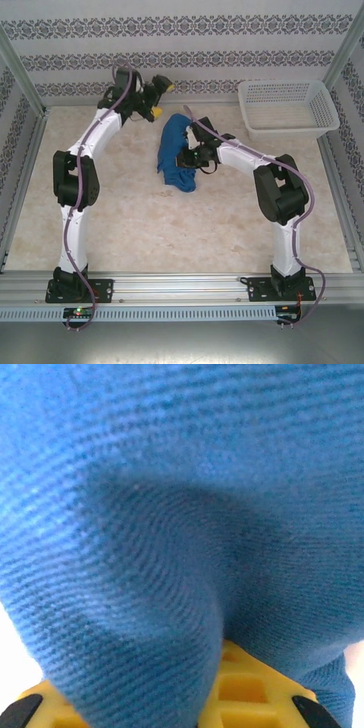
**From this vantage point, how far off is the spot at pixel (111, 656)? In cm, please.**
5.6

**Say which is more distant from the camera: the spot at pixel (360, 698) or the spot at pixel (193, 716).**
spot at pixel (360, 698)

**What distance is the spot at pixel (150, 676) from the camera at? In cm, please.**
5.5

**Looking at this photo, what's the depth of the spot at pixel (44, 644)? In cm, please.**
5.7

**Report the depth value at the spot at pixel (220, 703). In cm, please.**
6.0

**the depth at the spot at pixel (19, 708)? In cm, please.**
5.6

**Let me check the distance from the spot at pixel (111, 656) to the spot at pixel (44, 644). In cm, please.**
1.4

